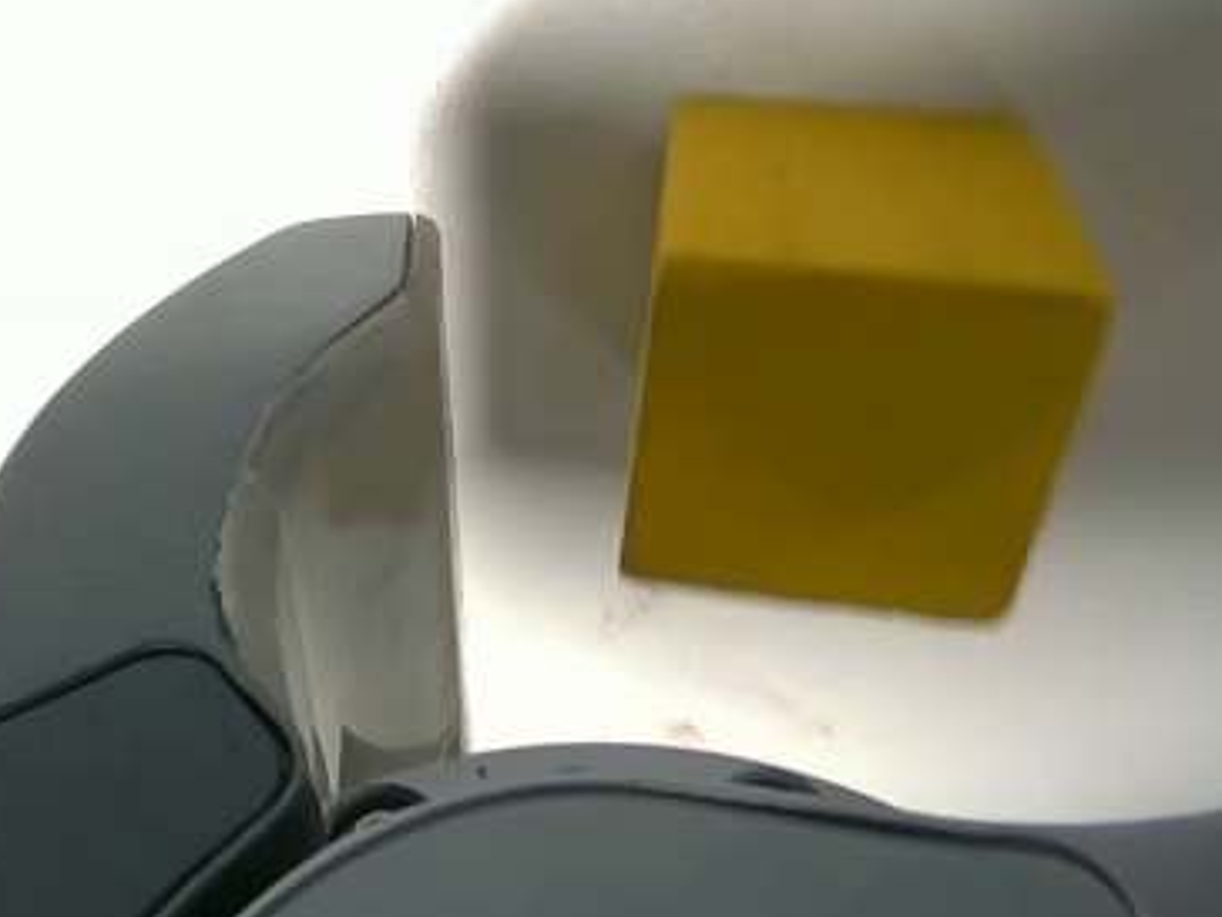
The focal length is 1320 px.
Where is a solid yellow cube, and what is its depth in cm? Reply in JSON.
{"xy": [881, 283], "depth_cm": 11.8}
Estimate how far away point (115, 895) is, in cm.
6.3
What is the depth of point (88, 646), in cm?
7.6
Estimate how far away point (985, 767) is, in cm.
20.0
